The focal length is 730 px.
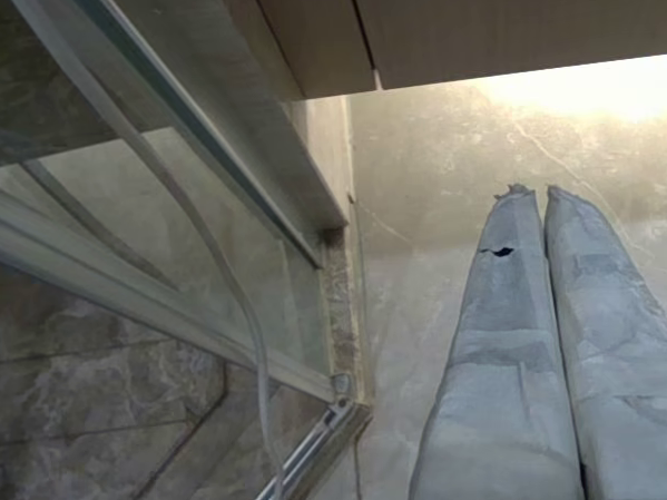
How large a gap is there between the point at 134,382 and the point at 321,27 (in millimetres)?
374

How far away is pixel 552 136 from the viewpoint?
2.349ft

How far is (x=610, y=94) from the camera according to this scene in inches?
28.21

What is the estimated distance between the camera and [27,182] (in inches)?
9.27

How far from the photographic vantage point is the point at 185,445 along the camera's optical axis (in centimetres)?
64.8

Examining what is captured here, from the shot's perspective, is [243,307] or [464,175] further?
[464,175]

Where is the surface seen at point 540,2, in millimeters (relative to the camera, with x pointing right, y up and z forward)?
(135, 162, 447)

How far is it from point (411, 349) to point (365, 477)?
0.122 meters

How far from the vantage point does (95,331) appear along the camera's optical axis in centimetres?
70.0

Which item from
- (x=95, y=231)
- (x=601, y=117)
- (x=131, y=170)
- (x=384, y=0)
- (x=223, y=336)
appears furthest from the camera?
(x=601, y=117)

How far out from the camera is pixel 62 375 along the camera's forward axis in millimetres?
687

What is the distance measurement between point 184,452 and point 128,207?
392 millimetres

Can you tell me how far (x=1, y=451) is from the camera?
0.674m

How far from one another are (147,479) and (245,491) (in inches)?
3.37

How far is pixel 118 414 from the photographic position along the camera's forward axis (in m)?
0.666

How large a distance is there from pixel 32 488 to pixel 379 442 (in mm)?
293

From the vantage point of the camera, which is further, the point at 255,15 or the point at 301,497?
the point at 301,497

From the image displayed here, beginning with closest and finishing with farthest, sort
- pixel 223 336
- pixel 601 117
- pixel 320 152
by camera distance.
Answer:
pixel 223 336
pixel 320 152
pixel 601 117

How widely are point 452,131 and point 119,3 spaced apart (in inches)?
18.66

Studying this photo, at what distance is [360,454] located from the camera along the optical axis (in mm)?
644

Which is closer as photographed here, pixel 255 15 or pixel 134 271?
pixel 134 271

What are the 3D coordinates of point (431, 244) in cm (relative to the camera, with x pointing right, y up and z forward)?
(9.8, 0.4, 70.4)

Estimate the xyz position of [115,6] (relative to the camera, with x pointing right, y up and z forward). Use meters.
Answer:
(-0.088, 0.101, 0.315)
